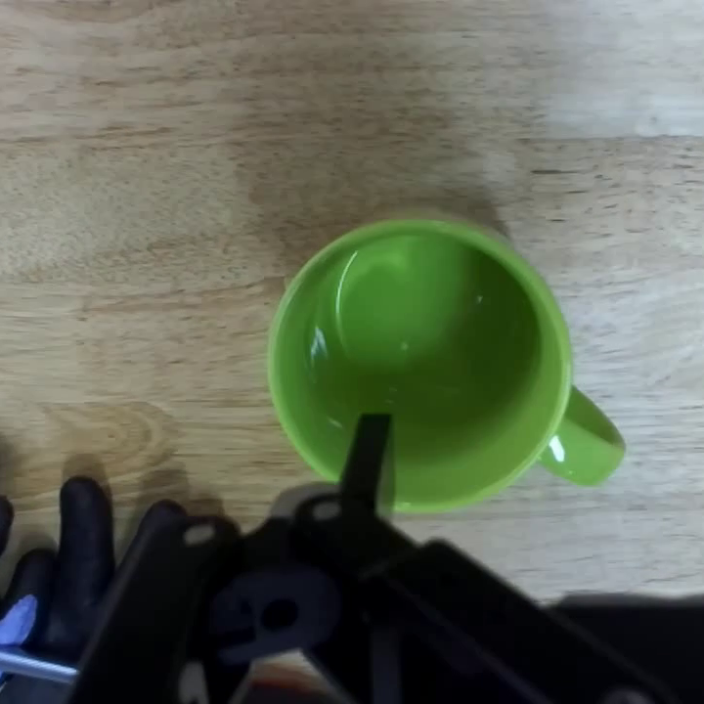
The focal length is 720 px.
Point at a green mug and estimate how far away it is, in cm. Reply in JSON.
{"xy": [418, 335], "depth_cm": 29.2}
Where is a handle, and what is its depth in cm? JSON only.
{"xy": [584, 453], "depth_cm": 23.5}
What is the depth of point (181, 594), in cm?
9.4
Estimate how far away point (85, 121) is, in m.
0.271
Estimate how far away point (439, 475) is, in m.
0.227
